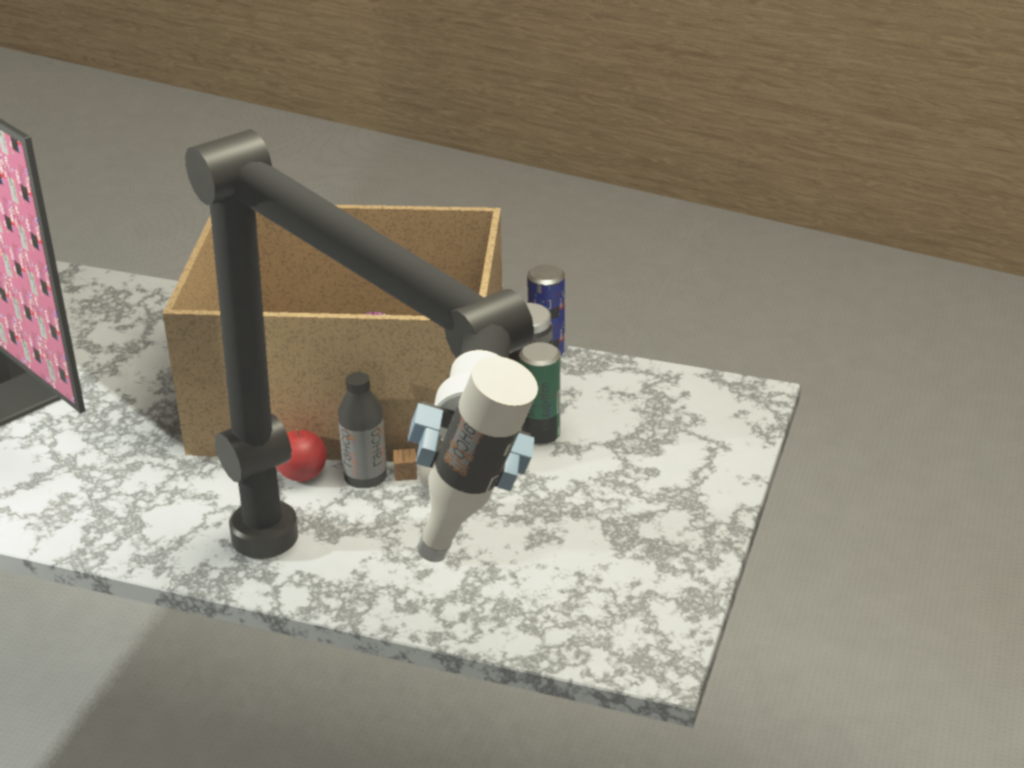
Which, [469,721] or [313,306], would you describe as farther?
[469,721]

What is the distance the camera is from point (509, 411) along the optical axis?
4.473ft

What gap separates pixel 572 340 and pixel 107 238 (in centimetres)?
144.8

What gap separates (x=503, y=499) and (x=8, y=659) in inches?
60.96

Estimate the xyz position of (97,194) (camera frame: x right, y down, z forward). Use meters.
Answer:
(-1.259, -0.576, 4.814)

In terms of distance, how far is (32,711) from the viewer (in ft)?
9.896

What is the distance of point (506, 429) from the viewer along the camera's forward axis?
1.380 meters

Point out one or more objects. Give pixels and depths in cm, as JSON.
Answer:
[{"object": "bottle", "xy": [475, 448], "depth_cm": 139.4}]

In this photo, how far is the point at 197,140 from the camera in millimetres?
5123

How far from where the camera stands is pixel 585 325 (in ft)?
13.601

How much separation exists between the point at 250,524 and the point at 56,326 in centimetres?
34.1

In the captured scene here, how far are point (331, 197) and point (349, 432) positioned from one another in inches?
113.27

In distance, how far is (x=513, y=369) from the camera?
1.393m

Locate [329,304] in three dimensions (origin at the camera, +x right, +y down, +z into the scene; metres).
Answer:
(-0.264, -0.115, 2.294)

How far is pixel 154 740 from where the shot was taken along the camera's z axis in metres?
2.950

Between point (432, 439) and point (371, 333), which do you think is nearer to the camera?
point (432, 439)

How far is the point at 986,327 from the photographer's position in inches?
161.76

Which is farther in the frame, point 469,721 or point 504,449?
point 469,721
